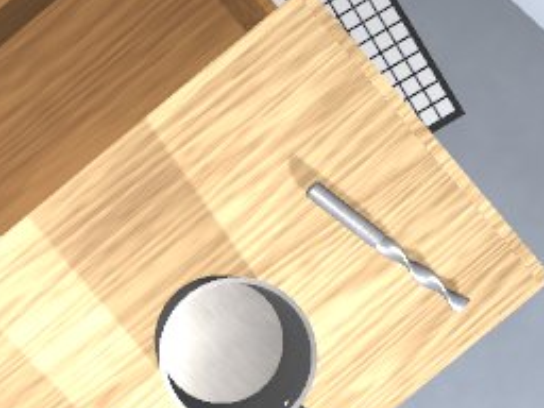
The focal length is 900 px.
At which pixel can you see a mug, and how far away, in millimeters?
(239, 355), 568 millimeters

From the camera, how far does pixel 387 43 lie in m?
1.020

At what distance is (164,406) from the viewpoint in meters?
0.562

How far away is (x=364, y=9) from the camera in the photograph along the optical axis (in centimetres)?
101.8

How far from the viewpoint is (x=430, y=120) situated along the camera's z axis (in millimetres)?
1021

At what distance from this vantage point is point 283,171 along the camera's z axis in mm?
584

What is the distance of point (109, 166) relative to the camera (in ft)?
1.859

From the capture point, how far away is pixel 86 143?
66.4 centimetres
